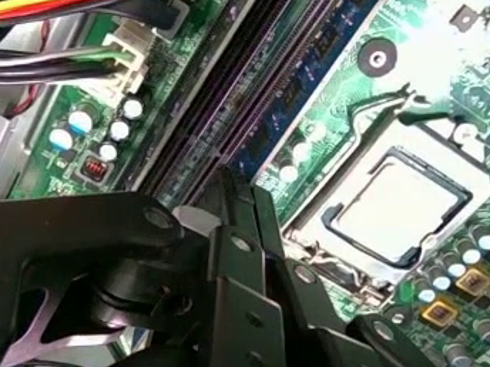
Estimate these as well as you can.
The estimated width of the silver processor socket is 6.4 cm.
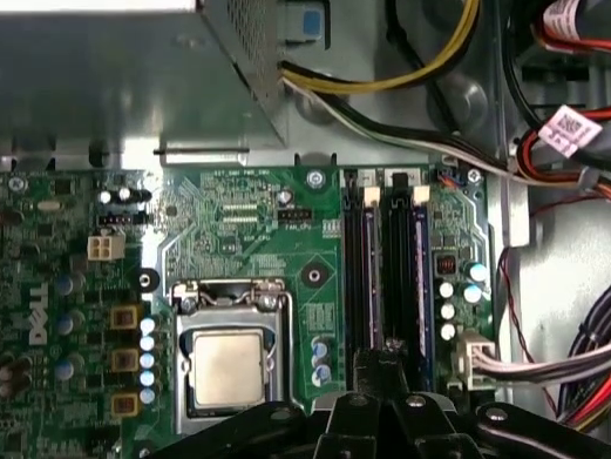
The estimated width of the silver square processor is 3.1 cm.
